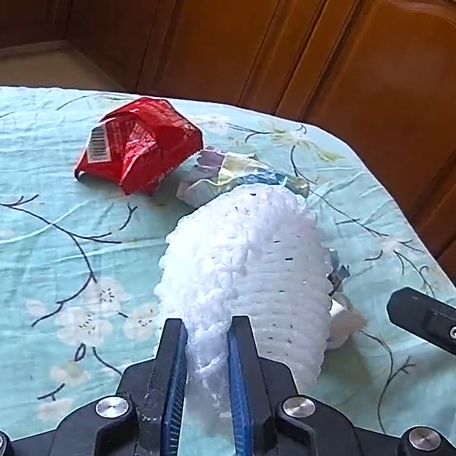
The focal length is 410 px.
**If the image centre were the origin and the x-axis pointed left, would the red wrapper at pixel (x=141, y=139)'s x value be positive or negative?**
Positive

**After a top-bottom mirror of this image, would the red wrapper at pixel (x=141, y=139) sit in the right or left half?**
Left

